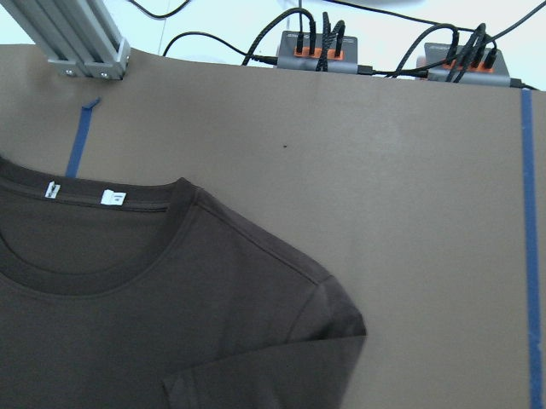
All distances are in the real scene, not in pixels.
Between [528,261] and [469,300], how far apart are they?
0.202 feet

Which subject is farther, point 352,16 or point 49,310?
point 352,16

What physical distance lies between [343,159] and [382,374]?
0.587ft

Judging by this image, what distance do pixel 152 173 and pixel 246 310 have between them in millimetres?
145

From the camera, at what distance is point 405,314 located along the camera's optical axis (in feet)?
1.036

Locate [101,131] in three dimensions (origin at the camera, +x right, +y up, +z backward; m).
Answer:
(-0.158, 0.065, -0.360)

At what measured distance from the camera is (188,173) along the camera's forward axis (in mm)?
349

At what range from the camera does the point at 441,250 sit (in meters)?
0.329

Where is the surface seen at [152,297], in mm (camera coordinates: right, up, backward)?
(-99, -77, -321)

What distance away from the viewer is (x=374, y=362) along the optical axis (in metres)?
0.307

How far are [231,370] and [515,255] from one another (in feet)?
0.821

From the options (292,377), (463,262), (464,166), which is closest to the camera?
(292,377)

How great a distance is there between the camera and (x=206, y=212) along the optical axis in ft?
1.107

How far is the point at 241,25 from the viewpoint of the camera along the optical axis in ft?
1.682

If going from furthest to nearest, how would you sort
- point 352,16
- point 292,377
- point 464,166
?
point 352,16, point 464,166, point 292,377

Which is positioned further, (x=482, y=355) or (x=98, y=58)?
(x=98, y=58)

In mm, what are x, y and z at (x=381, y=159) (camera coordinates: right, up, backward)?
(96, 39, -351)

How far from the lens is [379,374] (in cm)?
30.4

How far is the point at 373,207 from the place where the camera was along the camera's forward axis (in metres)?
0.339

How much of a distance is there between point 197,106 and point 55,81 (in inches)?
5.44

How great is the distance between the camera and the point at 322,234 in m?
0.334

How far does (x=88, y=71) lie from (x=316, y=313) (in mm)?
296
